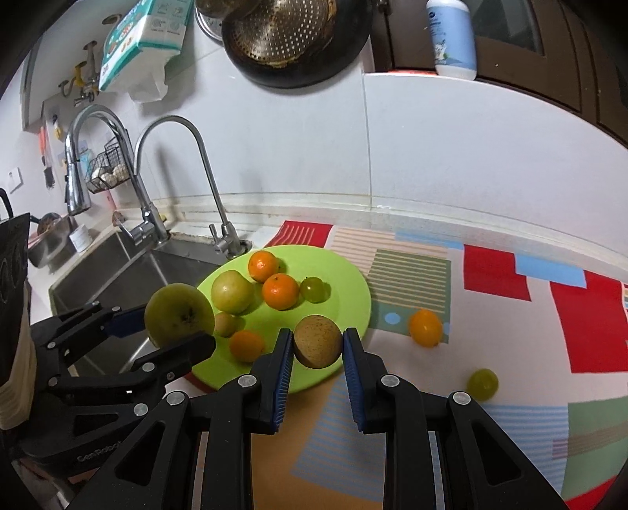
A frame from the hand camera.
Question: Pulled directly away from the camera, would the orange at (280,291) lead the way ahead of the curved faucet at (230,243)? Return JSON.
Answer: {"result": "no"}

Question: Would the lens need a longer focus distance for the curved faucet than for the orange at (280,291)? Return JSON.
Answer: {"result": "yes"}

